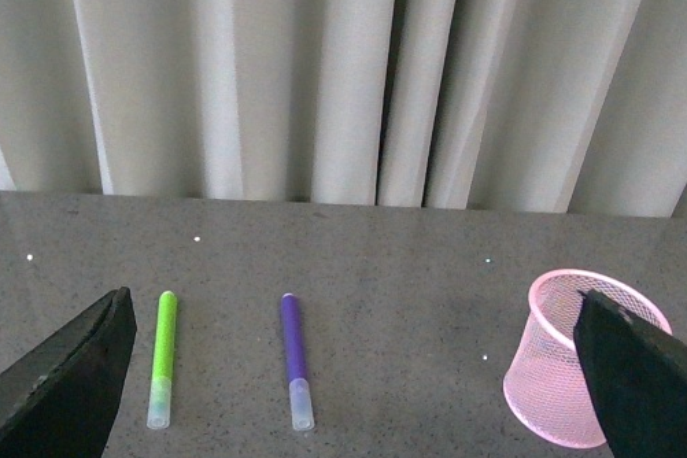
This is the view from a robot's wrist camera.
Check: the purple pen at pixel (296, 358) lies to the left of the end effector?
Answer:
yes
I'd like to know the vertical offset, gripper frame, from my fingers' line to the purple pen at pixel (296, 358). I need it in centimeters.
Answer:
down: 26.3 cm
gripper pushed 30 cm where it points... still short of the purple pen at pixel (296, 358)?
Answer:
no
